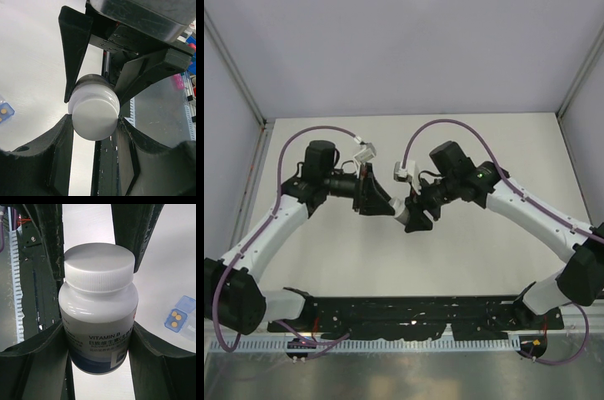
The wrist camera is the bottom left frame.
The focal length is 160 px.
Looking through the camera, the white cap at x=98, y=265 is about 8 cm away.
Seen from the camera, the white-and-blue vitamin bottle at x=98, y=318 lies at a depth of 8 cm.
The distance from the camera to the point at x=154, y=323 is 32 cm.
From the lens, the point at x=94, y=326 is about 9 cm away.
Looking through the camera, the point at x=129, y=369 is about 33 cm away.
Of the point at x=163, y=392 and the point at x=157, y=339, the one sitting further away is the point at x=157, y=339.
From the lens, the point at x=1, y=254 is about 44 cm away.
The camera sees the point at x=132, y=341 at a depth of 12 cm.
